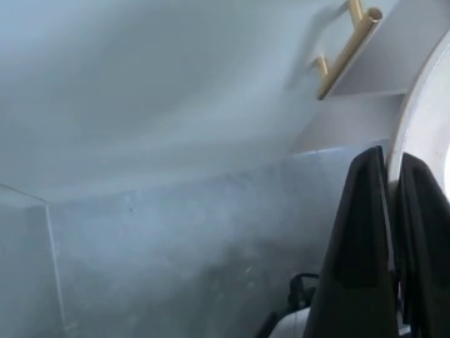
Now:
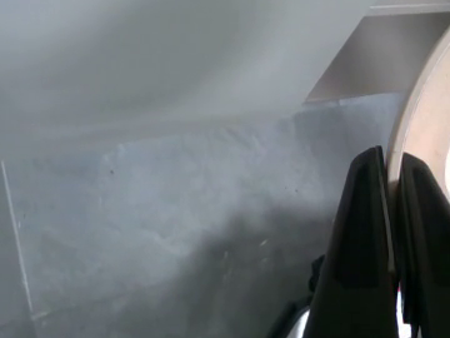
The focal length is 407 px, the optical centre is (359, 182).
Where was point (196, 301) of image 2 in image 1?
[197, 316]
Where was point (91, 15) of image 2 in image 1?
[145, 124]
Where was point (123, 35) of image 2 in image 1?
[161, 131]
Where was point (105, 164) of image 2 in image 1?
[126, 203]
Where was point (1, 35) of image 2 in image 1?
[93, 137]
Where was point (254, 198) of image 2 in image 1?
[246, 230]
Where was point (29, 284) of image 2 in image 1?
[62, 301]
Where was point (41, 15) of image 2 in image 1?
[118, 127]
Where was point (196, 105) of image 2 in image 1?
[202, 162]
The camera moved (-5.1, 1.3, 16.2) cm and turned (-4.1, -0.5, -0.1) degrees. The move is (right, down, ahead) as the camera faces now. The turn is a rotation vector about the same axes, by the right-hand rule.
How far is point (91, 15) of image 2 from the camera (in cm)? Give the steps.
Same point in image 1: (145, 124)
Lens distortion: small
With the camera's turn undone = (145, 124) rotated by (4.1, 0.5, 0.1) degrees = (147, 94)
Parallax in y = 94 − 15 = 79 px
Pixels from centre = 94 − 182 = -88 px
Depth = (focal length × move down − pixels from centre × move ahead) ÷ parallax = (407 × 1.3 − (-88) × 16.2) ÷ 79 = (529.1 − (-1425.6)) ÷ 79 = 1954.7 ÷ 79 = 24.7 cm
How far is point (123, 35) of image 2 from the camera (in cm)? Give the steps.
Same point in image 1: (161, 131)
Lens distortion: small
With the camera's turn undone = (161, 131) rotated by (4.1, 0.5, 0.1) degrees = (163, 101)
Parallax in y = 101 − 35 = 66 px
Pixels from centre = 101 − 182 = -81 px
Depth = (focal length × move down − pixels from centre × move ahead) ÷ parallax = (407 × 1.3 − (-81) × 16.2) ÷ 66 = (529.1 − (-1312.2)) ÷ 66 = 1841.3 ÷ 66 = 27.9 cm
